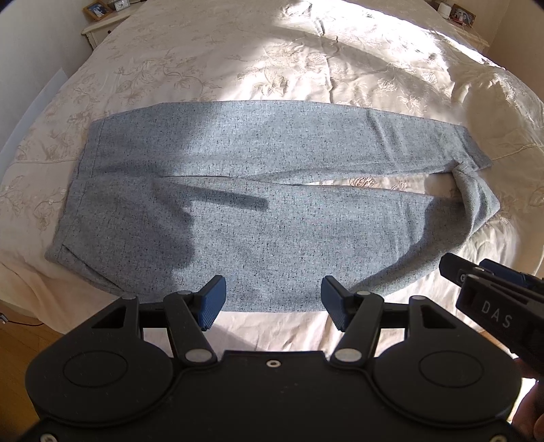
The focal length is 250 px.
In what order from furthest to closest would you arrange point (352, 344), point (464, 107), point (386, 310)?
point (464, 107) > point (386, 310) > point (352, 344)

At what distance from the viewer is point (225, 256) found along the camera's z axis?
33.8cm

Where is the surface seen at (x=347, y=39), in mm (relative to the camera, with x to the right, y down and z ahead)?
(224, -587, 633)

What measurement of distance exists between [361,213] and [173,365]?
35.8 centimetres

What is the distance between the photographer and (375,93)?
20.28 inches

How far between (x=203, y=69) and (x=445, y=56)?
858 millimetres

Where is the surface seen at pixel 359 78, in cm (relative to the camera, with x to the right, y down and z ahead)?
(20.5, -35.8, 53.3)

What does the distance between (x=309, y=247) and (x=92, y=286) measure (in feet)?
1.13

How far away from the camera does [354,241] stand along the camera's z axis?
14.17 inches

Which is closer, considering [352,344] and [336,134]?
[352,344]

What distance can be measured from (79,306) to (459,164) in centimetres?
76.6

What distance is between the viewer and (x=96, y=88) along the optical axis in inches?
20.25

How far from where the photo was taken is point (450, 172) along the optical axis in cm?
43.0

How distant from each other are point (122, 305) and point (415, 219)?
1.378 ft

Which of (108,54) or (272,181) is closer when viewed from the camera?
(272,181)

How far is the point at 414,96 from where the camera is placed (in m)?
0.52

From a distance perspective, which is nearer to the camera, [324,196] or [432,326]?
[432,326]

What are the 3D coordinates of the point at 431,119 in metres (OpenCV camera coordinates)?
(0.371, -0.249, 0.492)

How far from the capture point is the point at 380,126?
47.3cm

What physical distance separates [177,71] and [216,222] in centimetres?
45.8

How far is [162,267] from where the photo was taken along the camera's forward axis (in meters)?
0.33

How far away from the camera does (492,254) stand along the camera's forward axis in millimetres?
352

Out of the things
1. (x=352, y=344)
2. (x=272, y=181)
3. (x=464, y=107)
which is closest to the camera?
(x=352, y=344)
